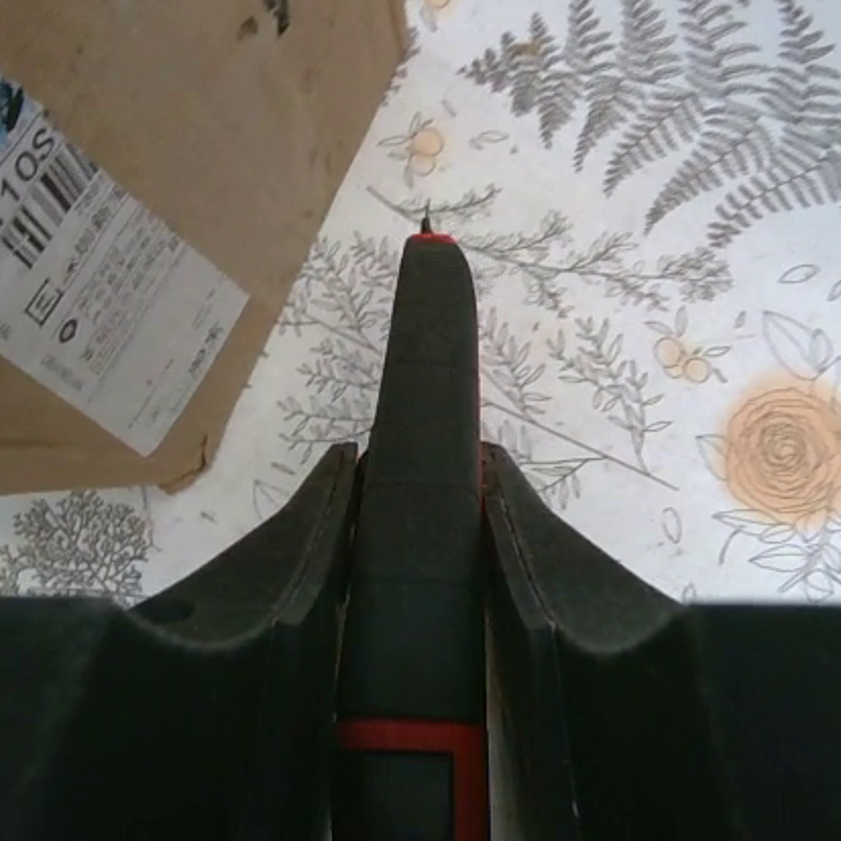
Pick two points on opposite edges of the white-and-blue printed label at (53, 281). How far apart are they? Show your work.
Actual size ~ 3.7 cm
Edges: (1, 352), (121, 190)
Size in pixels = sqrt((121 - 1)**2 + (352 - 190)**2) = 202 px
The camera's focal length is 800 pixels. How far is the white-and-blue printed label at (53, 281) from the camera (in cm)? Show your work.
Distance = focal length * actual size / size in pixels = 800 * 3.7 / 202 = 14.7 cm
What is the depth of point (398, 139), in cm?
26.9
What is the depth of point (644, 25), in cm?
27.0
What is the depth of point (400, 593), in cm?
9.7
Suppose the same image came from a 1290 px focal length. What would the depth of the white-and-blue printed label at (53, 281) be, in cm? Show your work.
Distance = focal length * actual size / size in pixels = 1290 * 3.7 / 202 = 23.6 cm
